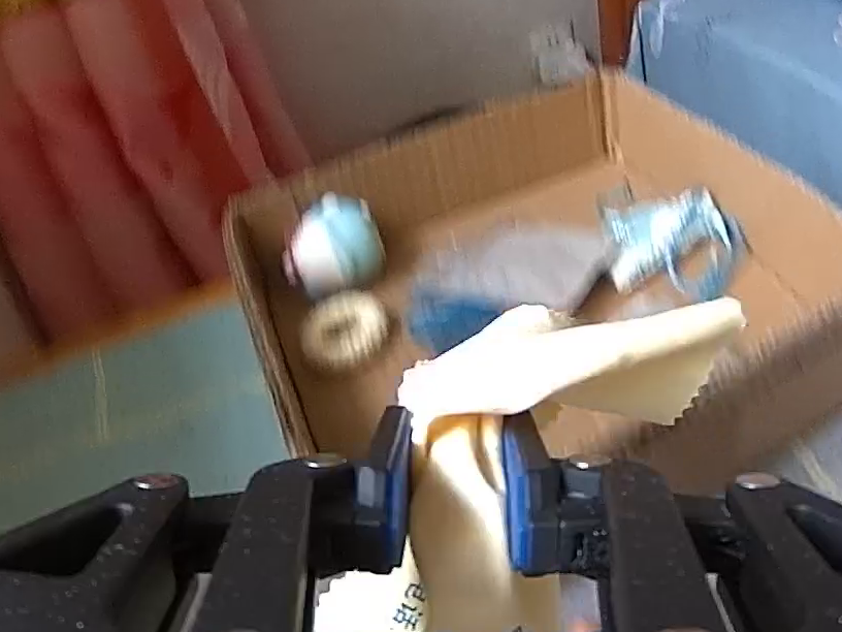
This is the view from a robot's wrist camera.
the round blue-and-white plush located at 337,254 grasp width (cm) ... 6
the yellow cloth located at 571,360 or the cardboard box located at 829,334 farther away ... cardboard box
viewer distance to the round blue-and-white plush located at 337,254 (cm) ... 41
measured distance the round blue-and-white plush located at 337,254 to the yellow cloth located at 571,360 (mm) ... 280
